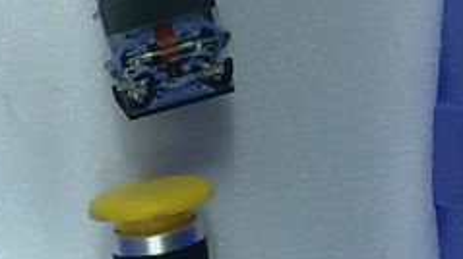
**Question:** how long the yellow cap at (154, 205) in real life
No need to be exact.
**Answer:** about 36 mm

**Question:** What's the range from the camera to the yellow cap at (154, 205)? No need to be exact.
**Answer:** about 261 mm

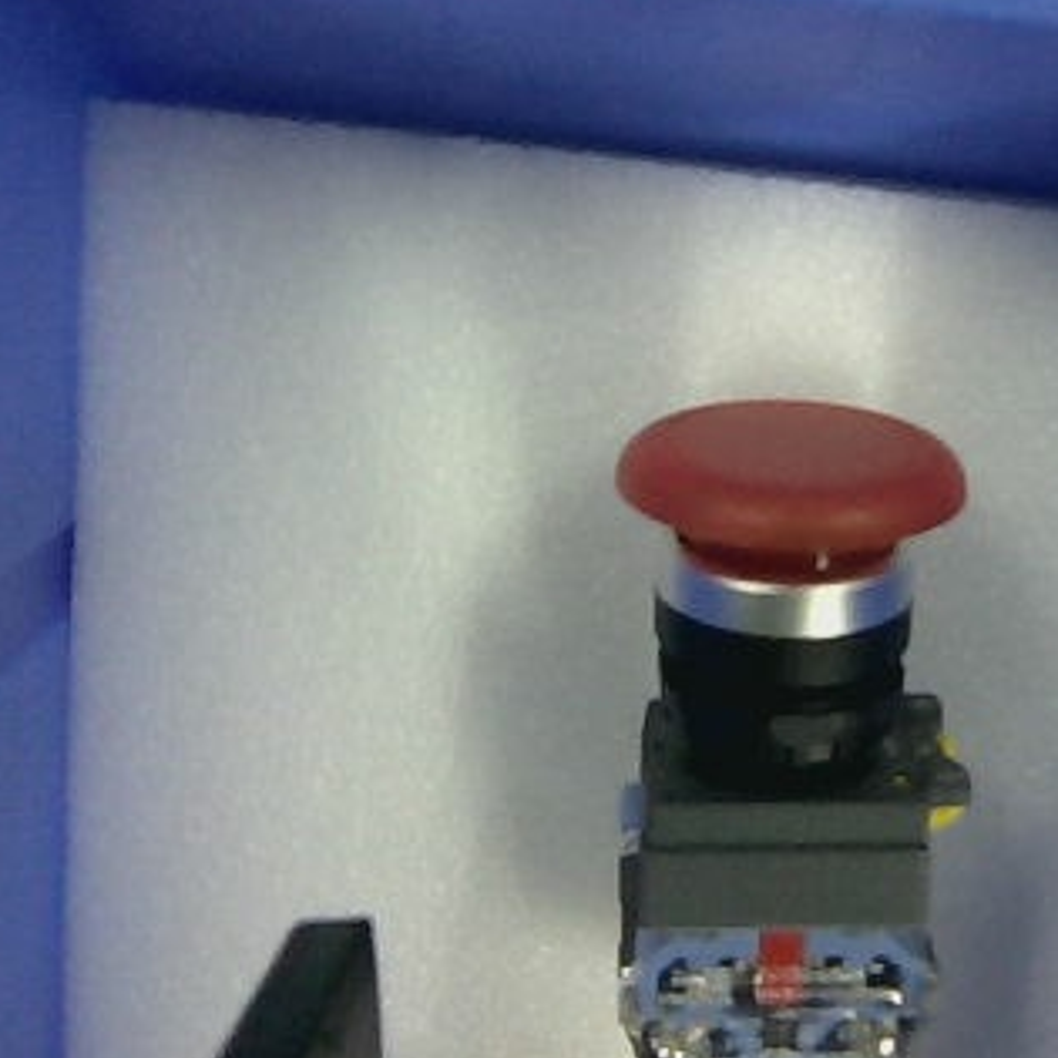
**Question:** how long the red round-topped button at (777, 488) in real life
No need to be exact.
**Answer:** about 38 mm

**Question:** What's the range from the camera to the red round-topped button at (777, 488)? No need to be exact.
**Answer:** about 164 mm

